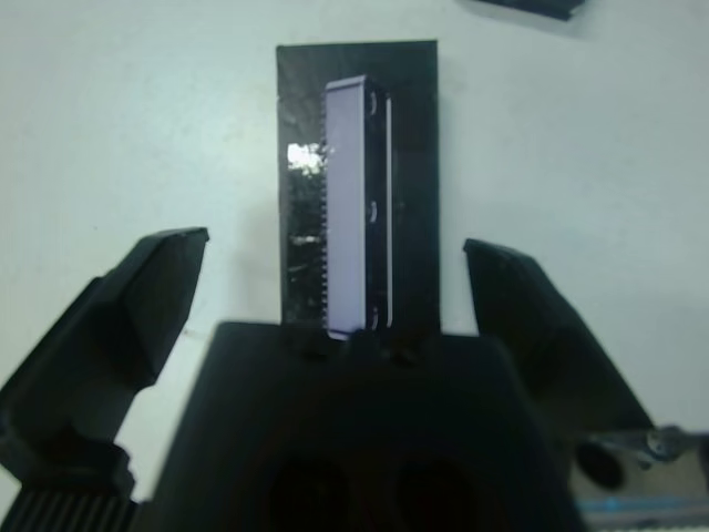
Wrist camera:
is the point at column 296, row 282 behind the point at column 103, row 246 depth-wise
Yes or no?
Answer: no
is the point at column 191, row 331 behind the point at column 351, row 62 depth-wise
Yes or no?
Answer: yes
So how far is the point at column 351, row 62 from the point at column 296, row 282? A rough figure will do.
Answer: 8 centimetres
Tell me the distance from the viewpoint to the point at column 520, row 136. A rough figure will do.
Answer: 13 centimetres
